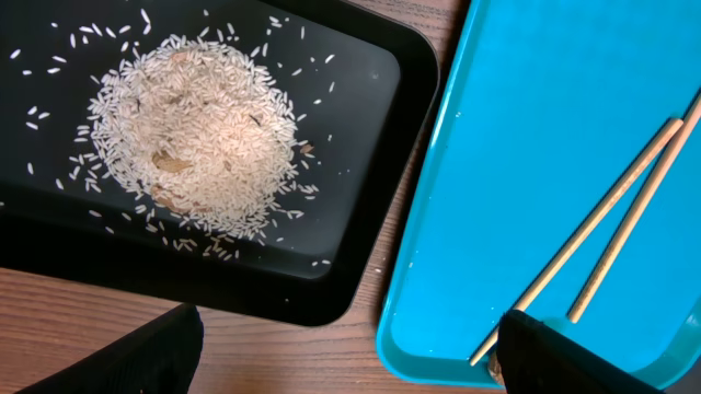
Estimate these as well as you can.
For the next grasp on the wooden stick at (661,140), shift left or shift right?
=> right
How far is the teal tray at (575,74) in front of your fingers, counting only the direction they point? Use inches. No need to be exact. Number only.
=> 7
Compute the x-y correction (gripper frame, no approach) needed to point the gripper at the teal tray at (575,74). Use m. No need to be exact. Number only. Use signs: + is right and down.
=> (0.15, -0.04)
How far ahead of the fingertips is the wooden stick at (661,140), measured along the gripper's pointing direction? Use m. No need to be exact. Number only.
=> 0.17
